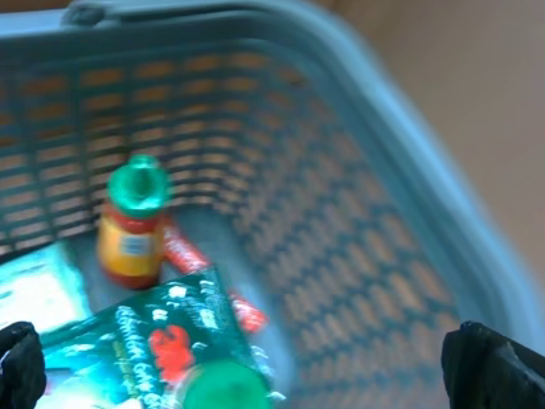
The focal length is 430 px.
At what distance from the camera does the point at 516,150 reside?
552 mm

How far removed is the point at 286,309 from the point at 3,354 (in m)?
0.35

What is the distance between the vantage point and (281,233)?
1.303 ft

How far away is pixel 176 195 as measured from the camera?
436 mm

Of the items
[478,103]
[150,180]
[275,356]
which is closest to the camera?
[150,180]

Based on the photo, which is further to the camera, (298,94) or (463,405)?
(298,94)

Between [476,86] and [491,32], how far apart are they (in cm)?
6.8

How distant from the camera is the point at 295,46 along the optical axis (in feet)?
0.95

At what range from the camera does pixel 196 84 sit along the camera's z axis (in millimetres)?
310

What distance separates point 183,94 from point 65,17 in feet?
0.33

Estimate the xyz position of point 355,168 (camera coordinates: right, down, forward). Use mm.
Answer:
(57, -25, 301)

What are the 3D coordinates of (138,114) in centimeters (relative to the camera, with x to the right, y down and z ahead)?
(-9.9, -6.6, 31.0)

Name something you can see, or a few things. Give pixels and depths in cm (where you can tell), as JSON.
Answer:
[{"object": "green packet", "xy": [162, 339], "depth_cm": 38.6}, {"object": "grey basket", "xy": [221, 15], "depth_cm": 26.7}, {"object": "green cap", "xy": [140, 187], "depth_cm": 32.5}, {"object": "round green lid", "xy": [221, 399]}]

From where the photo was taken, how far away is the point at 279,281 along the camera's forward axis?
418 mm

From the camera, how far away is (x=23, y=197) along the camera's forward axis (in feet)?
1.08

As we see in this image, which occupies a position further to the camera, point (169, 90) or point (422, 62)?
point (422, 62)

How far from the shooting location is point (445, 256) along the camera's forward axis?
0.26 m

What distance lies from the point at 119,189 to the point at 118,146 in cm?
3.7
